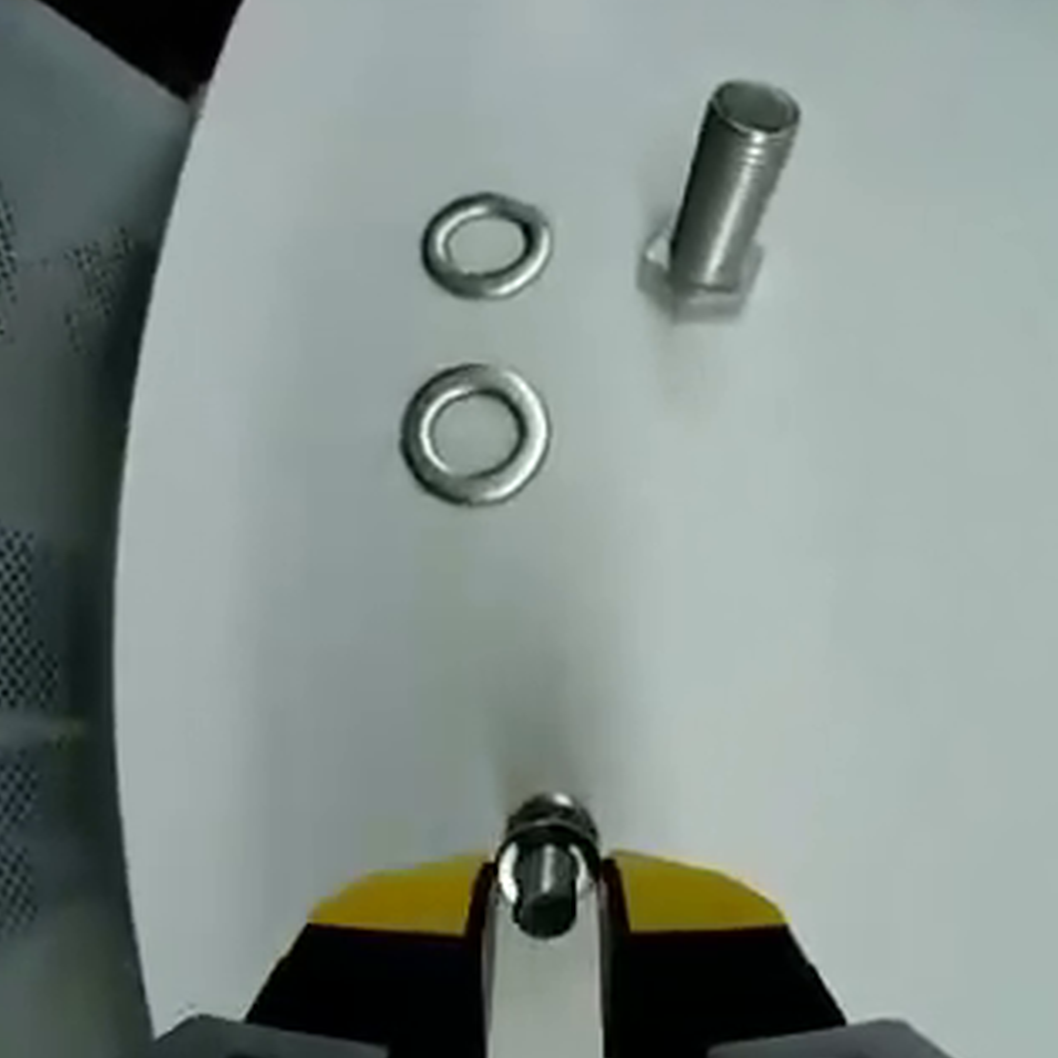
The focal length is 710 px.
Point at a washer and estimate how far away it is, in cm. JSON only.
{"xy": [456, 385], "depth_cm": 17.7}
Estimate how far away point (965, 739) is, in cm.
15.7
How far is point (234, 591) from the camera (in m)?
0.169
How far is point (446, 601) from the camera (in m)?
0.168
